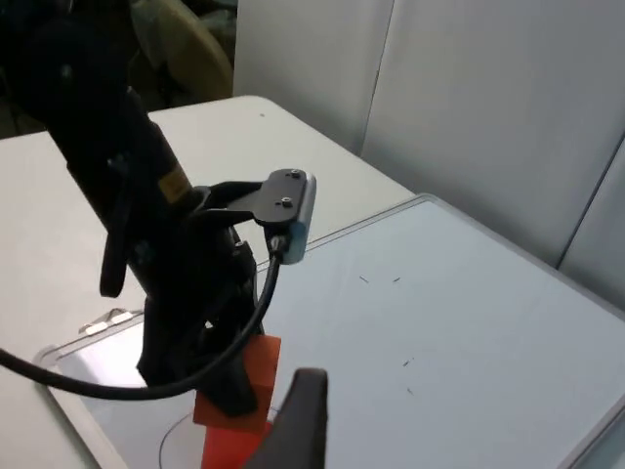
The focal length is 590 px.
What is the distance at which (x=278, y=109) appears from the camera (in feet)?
3.543

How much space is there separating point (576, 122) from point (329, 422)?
0.477 metres

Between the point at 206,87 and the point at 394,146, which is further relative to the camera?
the point at 206,87

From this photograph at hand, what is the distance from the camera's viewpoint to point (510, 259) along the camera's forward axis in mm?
789

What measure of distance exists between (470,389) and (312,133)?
1.856 ft

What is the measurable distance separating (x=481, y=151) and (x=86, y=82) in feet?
2.179

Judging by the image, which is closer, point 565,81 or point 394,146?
point 565,81

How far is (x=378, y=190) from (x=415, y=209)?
73 mm

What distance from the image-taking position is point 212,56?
196.3cm

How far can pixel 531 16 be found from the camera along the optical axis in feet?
2.414

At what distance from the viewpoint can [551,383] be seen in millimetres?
621

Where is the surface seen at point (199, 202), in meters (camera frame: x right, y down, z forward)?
(-0.066, -0.029, 0.351)

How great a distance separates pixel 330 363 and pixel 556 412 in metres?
0.226

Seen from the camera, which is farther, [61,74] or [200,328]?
[200,328]

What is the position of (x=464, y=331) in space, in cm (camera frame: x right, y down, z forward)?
(17.0, 8.9, 66.5)

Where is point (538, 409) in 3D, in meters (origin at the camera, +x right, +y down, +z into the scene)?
(0.223, 0.156, 0.591)

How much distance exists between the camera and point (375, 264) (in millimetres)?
743

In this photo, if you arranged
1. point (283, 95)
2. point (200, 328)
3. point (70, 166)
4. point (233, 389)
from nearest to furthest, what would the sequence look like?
1. point (70, 166)
2. point (200, 328)
3. point (233, 389)
4. point (283, 95)

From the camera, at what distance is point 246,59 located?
1.211 meters

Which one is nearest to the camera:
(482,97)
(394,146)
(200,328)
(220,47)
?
(200,328)

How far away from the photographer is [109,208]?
0.327m

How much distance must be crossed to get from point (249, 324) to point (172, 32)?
6.406 feet

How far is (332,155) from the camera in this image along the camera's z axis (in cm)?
96.8
